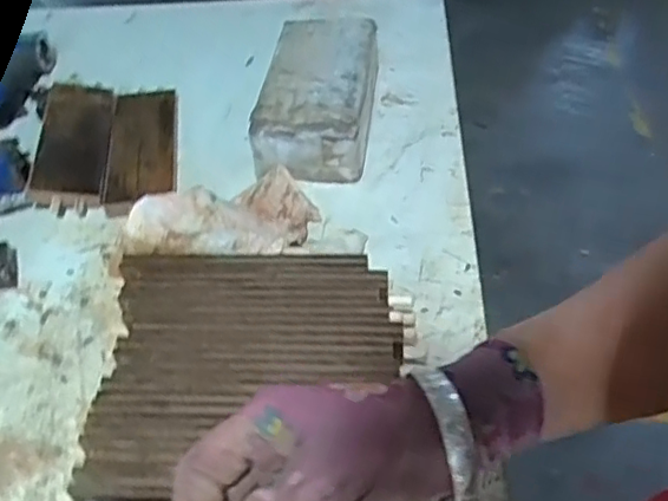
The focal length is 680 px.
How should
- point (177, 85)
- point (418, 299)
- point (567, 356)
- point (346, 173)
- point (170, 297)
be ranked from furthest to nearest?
1. point (177, 85)
2. point (346, 173)
3. point (418, 299)
4. point (170, 297)
5. point (567, 356)

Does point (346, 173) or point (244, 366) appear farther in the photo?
point (346, 173)

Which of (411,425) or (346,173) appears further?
(346,173)

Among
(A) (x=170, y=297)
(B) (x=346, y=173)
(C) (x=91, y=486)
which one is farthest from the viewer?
(B) (x=346, y=173)

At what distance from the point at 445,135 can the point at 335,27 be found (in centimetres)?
16.8

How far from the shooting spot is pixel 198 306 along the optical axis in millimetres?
478

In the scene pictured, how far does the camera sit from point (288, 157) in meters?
0.64

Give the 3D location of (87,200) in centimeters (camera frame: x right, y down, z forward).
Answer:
(-23.5, -4.8, 65.5)

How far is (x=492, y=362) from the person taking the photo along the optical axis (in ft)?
0.98

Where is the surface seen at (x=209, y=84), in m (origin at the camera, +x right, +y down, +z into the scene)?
(-0.154, -0.205, 0.847)

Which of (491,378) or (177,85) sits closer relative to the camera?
(491,378)

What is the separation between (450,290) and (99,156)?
383 millimetres

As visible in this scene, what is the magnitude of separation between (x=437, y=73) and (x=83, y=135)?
16.14 inches

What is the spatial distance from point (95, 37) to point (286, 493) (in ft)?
2.76

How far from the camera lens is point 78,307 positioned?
22.64 inches

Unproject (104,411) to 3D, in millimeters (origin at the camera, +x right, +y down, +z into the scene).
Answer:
(-142, 99, 423)

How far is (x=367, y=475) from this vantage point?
10.44 inches

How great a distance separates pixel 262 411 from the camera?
288mm

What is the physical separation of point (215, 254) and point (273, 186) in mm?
132

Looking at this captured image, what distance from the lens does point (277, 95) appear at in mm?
662

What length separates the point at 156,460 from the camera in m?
0.40

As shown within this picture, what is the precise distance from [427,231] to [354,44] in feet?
0.78

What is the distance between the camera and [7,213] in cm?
66.0
